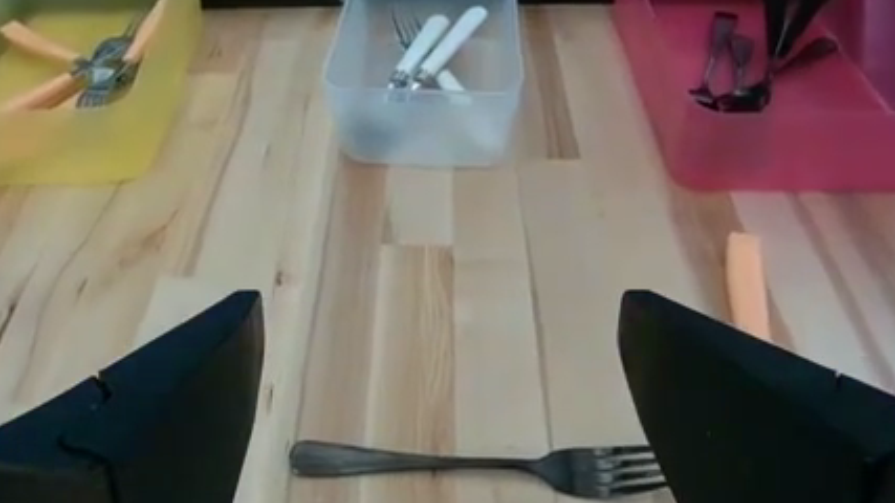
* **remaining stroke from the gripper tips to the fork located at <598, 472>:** 15.2cm
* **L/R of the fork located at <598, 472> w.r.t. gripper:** Right
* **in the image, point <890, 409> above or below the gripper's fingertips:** Below
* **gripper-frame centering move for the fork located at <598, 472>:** 8.9cm right, 16.6cm down
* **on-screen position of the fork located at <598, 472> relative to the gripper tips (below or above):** Below
